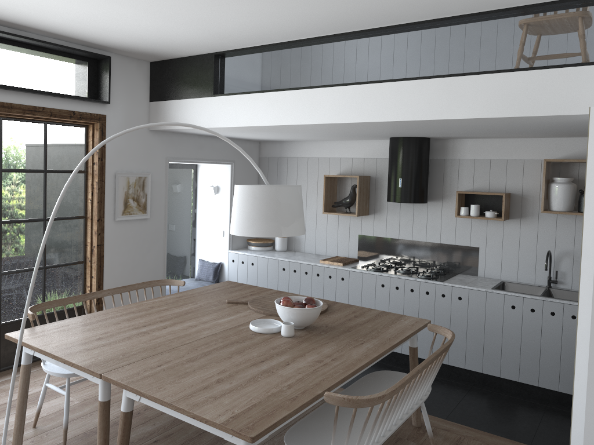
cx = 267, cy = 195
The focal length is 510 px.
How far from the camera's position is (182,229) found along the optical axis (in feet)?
21.6

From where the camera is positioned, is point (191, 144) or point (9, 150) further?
point (191, 144)

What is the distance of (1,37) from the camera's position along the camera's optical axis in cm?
413

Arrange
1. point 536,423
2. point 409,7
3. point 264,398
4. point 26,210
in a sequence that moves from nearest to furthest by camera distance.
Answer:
1. point 264,398
2. point 409,7
3. point 536,423
4. point 26,210

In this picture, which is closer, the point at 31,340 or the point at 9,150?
the point at 31,340

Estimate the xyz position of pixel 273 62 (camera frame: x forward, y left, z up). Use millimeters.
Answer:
(4440, -49, 1146)

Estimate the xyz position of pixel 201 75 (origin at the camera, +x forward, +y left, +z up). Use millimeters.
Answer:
(4842, 626, 1135)

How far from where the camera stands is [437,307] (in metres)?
4.90

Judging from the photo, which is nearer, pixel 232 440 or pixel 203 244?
pixel 232 440

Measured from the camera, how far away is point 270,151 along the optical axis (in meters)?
6.74

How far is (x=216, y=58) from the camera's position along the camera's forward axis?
15.7ft

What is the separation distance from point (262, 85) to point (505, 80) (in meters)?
2.01

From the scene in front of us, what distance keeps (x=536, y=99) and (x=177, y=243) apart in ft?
14.9

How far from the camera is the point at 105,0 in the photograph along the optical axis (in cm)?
334

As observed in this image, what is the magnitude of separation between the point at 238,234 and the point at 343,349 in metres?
0.90

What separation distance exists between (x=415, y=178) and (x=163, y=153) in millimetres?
2641

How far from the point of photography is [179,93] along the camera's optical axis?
5.02 meters

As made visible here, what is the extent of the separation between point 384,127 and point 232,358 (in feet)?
7.72

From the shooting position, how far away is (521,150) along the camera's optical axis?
16.3 feet

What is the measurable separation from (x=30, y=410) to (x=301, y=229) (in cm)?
243

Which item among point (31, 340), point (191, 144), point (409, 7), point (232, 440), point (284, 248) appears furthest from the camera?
point (284, 248)

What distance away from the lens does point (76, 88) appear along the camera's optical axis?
15.6 ft

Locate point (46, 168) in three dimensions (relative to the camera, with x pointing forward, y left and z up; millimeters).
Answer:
(4557, 1968, 233)
